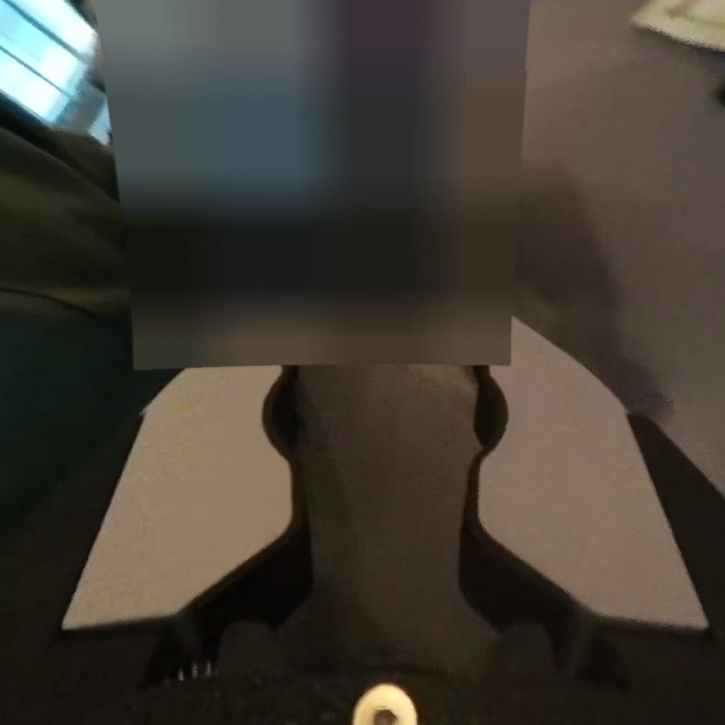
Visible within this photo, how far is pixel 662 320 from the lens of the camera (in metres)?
0.17

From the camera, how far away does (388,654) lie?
7.37 inches

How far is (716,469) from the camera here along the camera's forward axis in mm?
138

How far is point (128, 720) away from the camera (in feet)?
0.17

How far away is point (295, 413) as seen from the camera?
0.985 feet

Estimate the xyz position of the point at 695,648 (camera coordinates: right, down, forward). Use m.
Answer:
(0.037, 0.032, 0.058)

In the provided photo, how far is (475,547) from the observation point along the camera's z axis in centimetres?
7.3

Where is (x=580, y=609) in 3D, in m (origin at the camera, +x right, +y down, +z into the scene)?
(0.026, 0.029, 0.062)

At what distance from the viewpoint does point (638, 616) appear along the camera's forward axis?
0.06 metres

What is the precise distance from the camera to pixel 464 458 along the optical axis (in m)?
0.20

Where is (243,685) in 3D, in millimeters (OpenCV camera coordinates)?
(-11, 32, 53)

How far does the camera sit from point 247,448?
87 mm
